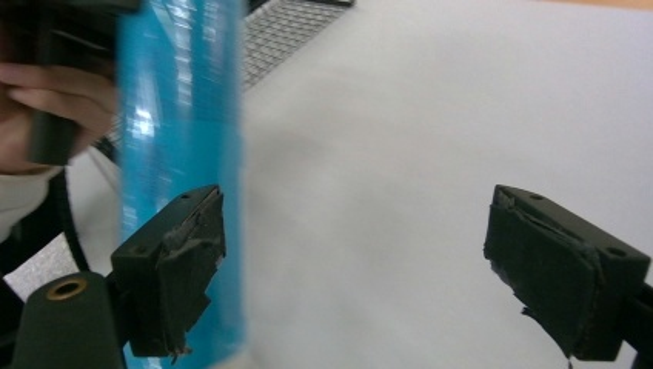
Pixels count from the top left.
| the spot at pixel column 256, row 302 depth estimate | 23.9 centimetres. |
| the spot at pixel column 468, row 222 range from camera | 22.7 centimetres. |
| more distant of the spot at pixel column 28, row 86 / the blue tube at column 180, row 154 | The spot at pixel column 28, row 86. |
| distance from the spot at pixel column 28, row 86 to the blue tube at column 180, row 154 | 12.5 centimetres. |
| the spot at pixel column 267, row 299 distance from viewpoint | 23.8 centimetres. |
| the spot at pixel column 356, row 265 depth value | 23.3 centimetres. |
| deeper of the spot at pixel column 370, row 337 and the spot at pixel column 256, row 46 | The spot at pixel column 256, row 46. |
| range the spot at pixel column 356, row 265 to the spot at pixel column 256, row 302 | 7.7 centimetres. |
